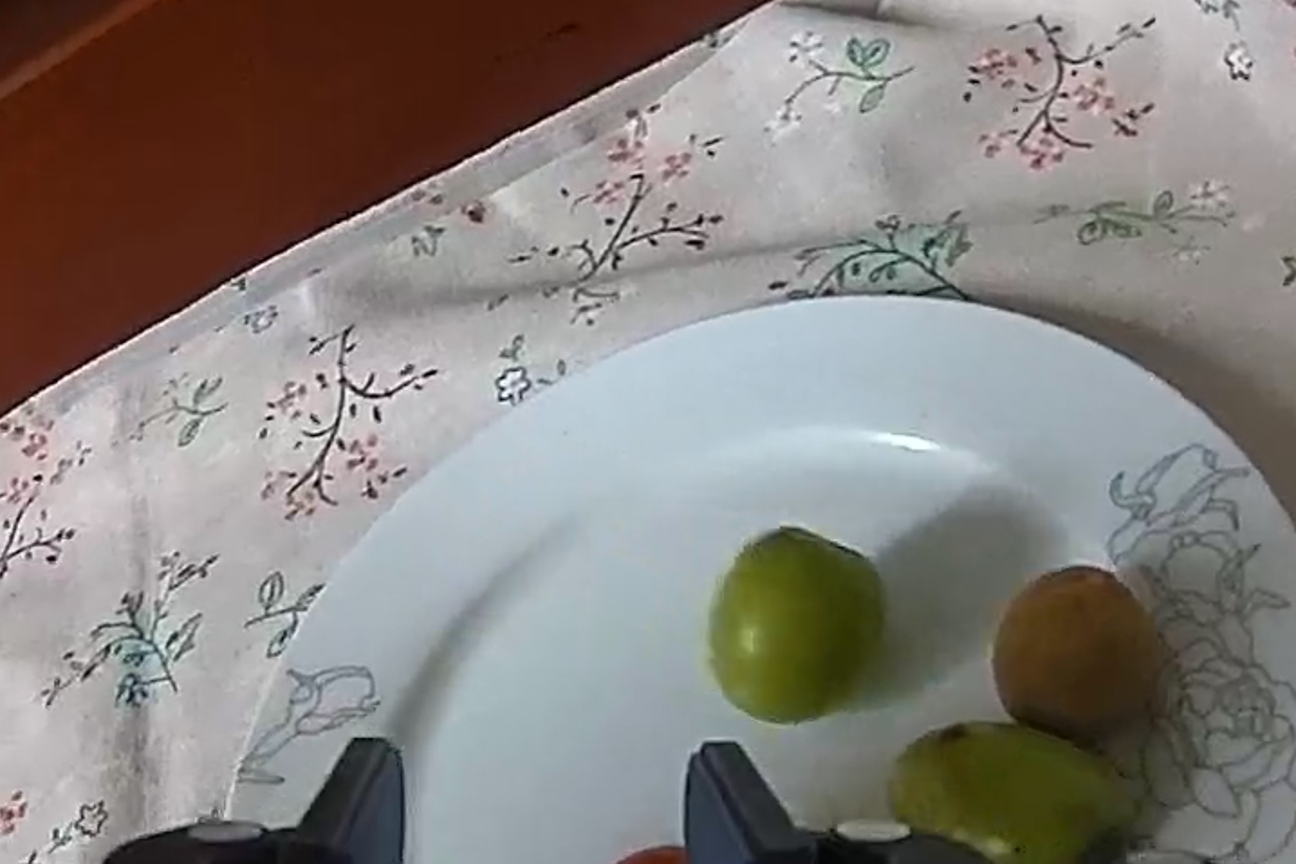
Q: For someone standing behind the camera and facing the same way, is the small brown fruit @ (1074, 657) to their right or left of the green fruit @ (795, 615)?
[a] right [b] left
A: a
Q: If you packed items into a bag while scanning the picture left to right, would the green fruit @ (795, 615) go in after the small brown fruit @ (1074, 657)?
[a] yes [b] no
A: b
